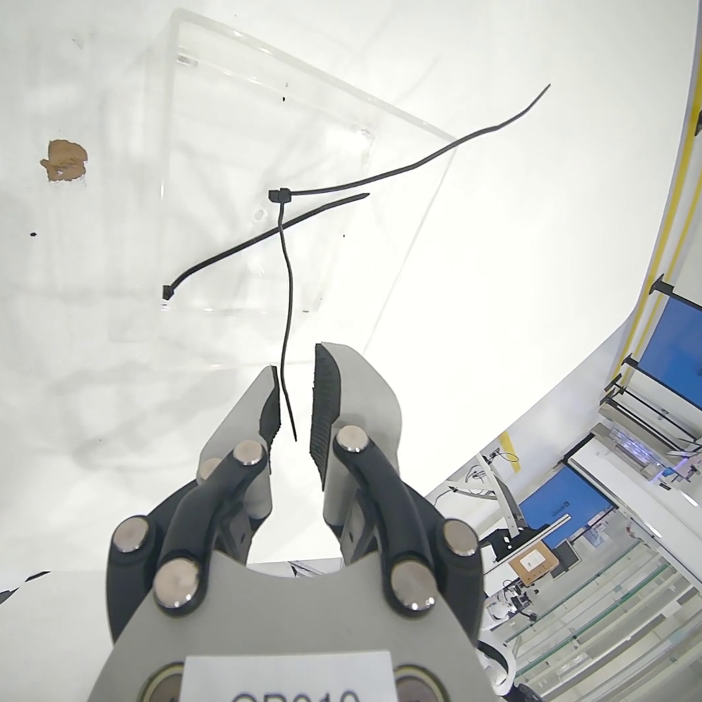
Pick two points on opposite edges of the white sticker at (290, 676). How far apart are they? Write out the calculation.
Real size ≈ 3.1 cm
Endpoints: (184, 676), (393, 676)
Size in the image = 393 - 184 = 209 px
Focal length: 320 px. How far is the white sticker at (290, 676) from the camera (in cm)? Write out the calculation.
Depth = focal length * real size / size in the image = 320 * 3.1 / 209 = 4.7 cm
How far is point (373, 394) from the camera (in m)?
0.10
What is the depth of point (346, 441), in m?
0.08
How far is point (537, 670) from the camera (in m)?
3.49
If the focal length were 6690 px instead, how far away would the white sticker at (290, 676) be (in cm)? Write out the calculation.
Depth = focal length * real size / size in the image = 6690 * 3.1 / 209 = 99.2 cm
